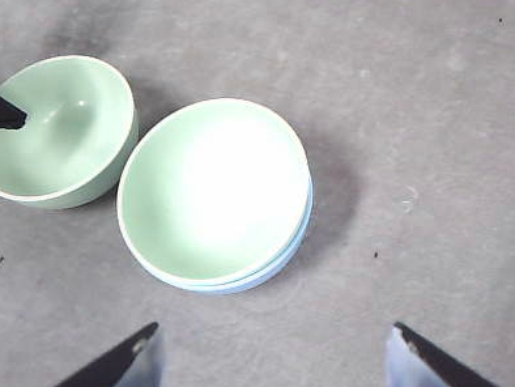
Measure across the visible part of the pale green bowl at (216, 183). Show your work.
Actual span ≈ 13.4 cm
Opposite edges: (122, 229), (305, 156)
Apparent span = √((305 - 122)² + (229 - 156)²) = 197 px
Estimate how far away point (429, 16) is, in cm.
51.7
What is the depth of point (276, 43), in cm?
53.5
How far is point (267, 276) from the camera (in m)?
0.394
